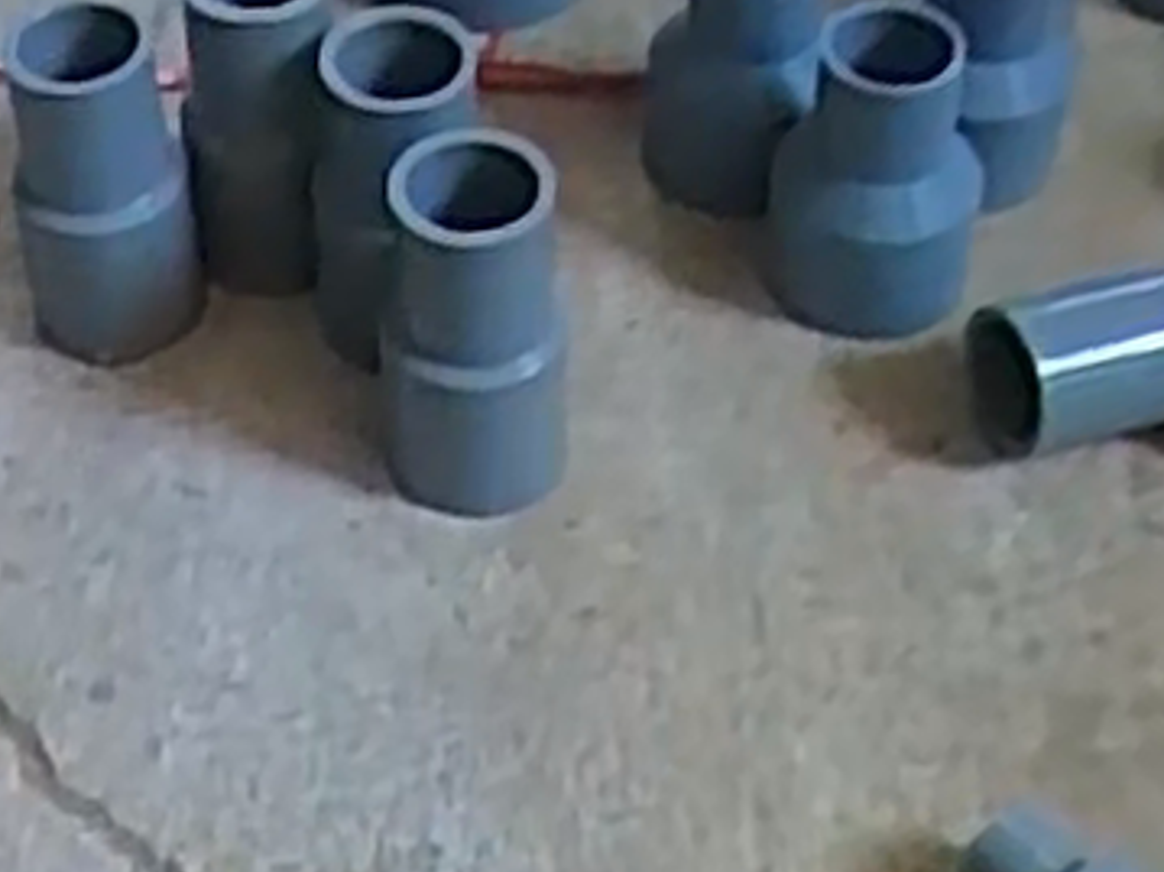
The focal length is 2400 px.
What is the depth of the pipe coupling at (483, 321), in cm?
50.9
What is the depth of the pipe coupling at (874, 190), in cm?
54.3
